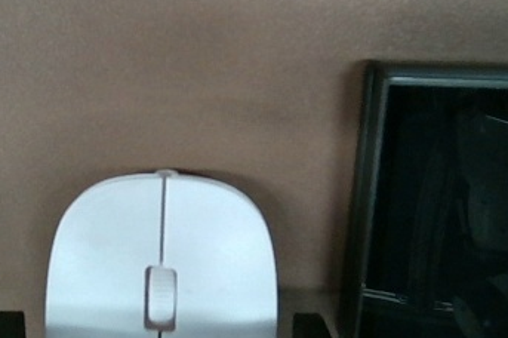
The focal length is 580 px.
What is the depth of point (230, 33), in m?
0.140
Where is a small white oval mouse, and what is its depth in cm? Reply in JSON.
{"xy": [162, 298], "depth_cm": 13.2}
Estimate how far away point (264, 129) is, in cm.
14.5
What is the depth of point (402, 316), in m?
0.141
